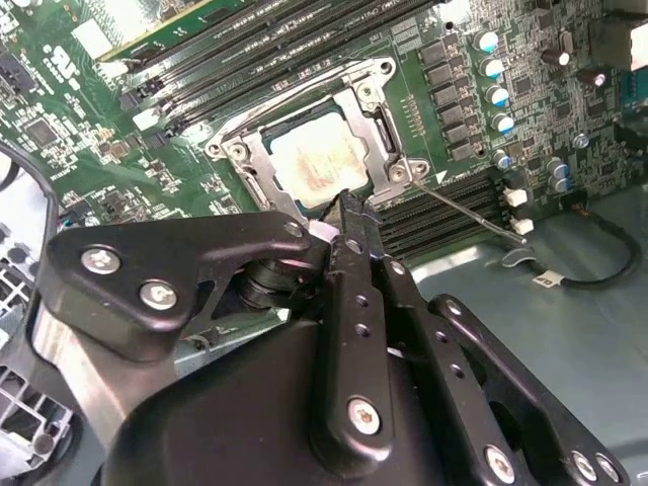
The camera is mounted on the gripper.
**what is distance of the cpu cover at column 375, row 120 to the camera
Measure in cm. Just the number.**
19.5

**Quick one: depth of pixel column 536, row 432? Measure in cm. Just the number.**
8.7

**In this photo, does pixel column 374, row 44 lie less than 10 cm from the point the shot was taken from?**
Nope.

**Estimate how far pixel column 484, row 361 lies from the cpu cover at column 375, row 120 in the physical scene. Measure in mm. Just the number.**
130

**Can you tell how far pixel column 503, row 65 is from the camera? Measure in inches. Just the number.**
7.4

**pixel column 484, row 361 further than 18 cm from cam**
Nope.

